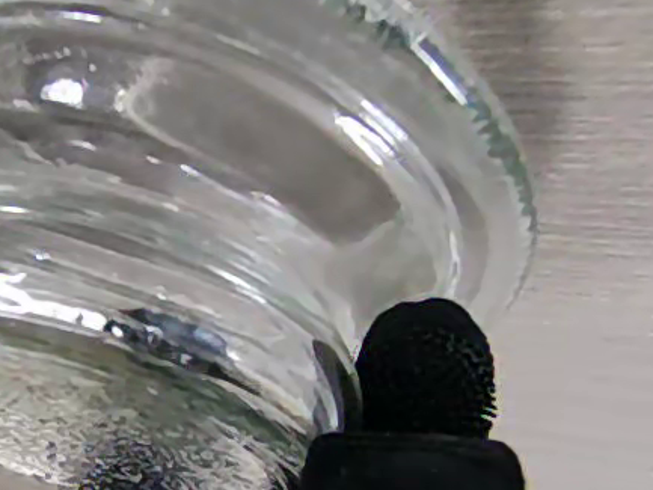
Q: I'm trying to tell which is farther from the camera, point (652, 130) or point (600, 487).
A: point (600, 487)
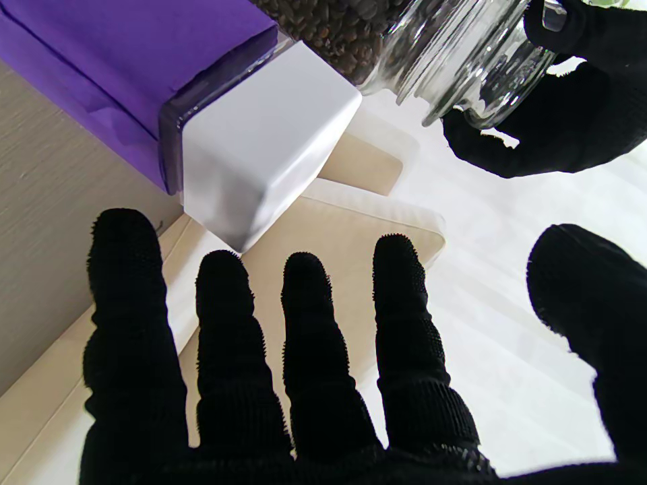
Q: I'm trying to tell which is farther from the camera, point (75, 439) or point (417, 101).
A: point (417, 101)
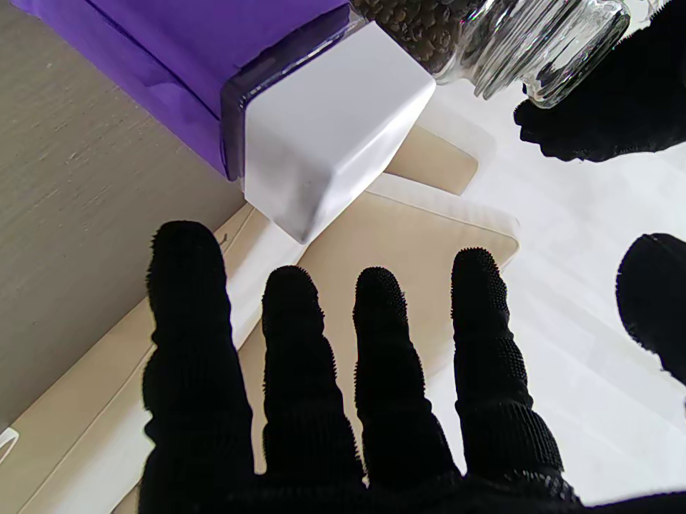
Q: I'm trying to tell which is farther from the camera, point (86, 408) or point (338, 153).
A: point (86, 408)
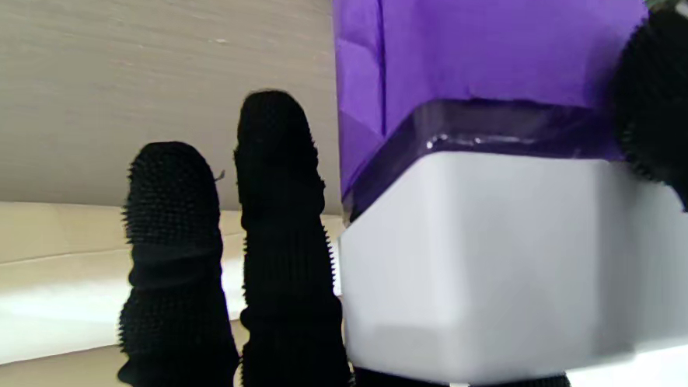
Q: I'm trying to tell which is farther from the camera, point (2, 190) or point (166, 242).
A: point (2, 190)
